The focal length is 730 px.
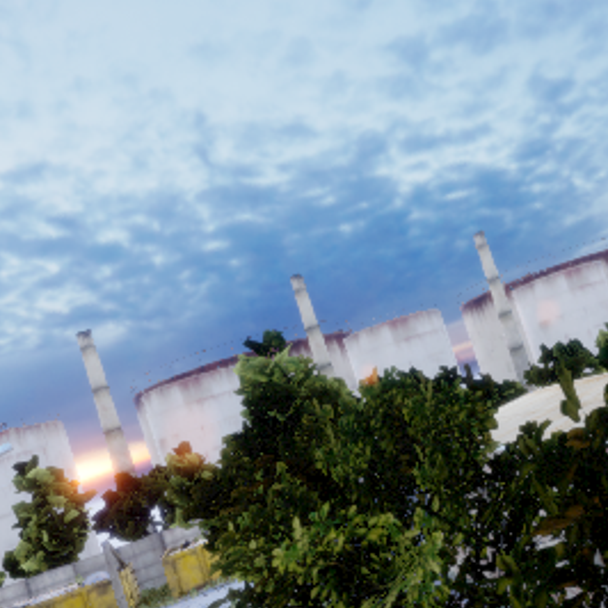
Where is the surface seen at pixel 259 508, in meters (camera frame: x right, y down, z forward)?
(-0.59, 3.25, 11.58)

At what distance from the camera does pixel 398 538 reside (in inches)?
357

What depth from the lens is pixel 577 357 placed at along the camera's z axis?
2420 inches

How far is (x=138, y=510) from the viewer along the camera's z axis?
56.5m

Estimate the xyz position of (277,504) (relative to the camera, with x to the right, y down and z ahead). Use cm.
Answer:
(-29, 291, 1054)

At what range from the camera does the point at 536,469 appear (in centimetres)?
258

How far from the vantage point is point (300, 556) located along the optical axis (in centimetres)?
849

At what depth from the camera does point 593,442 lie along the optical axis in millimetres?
2379

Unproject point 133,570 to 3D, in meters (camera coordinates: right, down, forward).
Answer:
(-10.69, 17.92, 50.51)

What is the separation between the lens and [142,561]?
52939 millimetres

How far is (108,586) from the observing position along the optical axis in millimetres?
45730

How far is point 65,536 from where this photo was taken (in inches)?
2102
